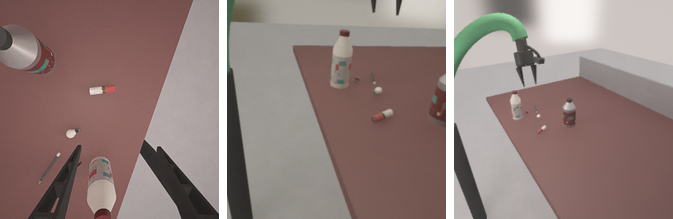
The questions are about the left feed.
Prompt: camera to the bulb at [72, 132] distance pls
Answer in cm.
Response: Around 35.0 cm.

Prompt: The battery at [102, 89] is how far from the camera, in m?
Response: Around 0.343 m.

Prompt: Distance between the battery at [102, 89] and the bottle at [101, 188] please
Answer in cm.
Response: Around 21.8 cm.

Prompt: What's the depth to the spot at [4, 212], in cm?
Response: Around 38.4 cm.

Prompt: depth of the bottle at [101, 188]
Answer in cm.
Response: Around 26.5 cm.

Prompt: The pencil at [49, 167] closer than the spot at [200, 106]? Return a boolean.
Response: True

